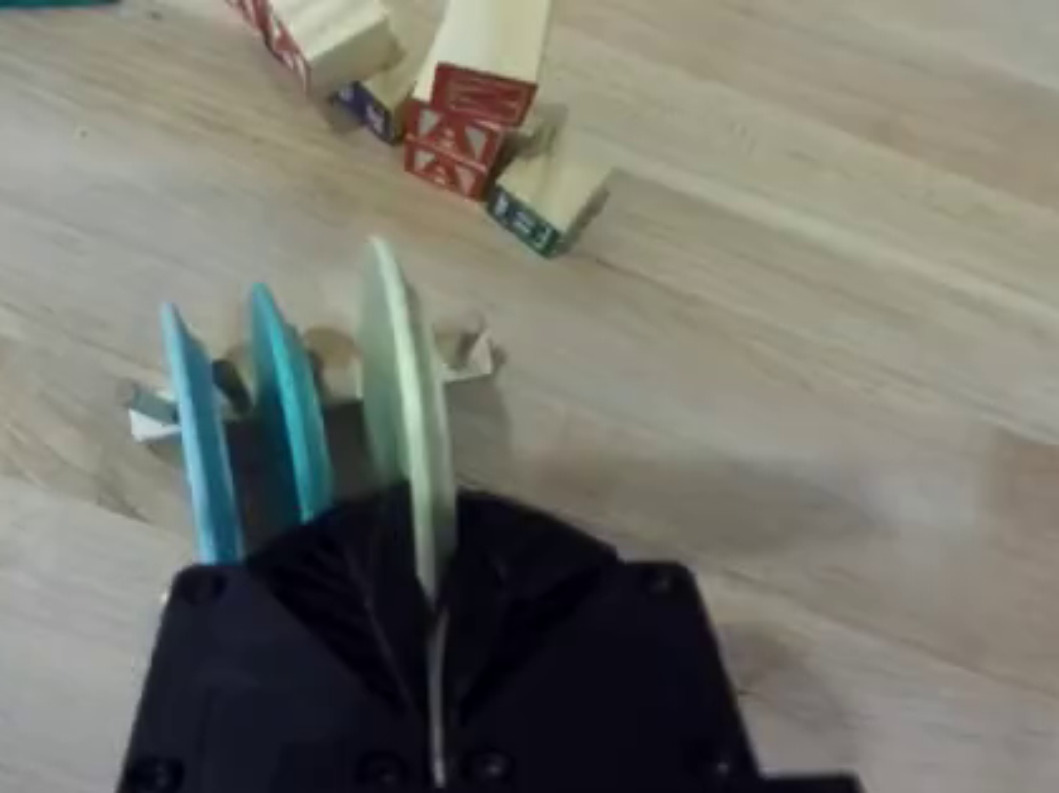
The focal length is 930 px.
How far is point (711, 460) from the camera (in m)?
0.342
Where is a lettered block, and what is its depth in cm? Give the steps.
Location: (453, 104)
Edges: (433, 43), (540, 66)
Size in pixels = sqrt((540 - 433)^2 + (66 - 43)^2) = 109 px
Real size: about 3.0 cm
Distance = focal length * real size / size in pixels = 930 * 3.0 / 109 = 25.6 cm
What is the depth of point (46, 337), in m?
0.329
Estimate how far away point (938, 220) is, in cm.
35.6
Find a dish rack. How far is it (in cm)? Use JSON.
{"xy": [471, 357], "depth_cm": 33.6}
